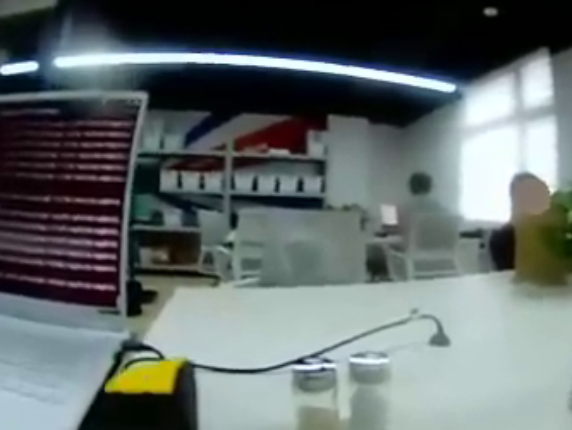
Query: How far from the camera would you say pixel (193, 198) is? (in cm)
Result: 509 cm
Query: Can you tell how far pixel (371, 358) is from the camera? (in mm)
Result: 346 mm
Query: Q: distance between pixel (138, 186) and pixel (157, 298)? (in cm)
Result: 115 cm
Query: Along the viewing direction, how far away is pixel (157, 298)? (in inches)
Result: 142 in
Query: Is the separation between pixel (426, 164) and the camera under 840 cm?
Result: Yes
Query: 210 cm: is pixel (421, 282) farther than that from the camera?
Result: No
